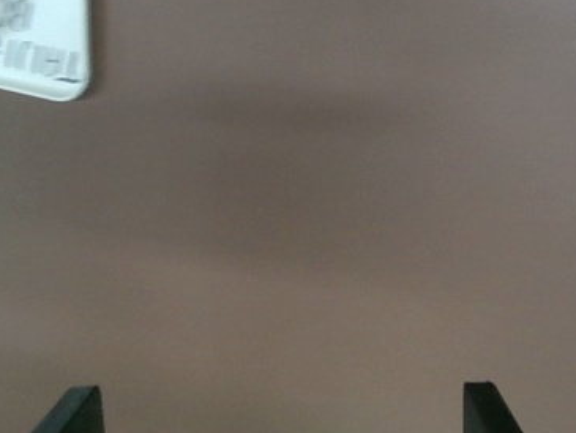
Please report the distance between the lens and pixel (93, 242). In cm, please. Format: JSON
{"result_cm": 65.5}
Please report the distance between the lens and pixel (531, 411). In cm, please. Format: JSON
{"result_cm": 58.6}
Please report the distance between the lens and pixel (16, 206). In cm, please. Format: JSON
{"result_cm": 66.4}
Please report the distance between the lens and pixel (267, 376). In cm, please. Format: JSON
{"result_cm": 66.6}
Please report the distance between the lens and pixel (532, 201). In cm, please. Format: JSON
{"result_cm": 49.3}
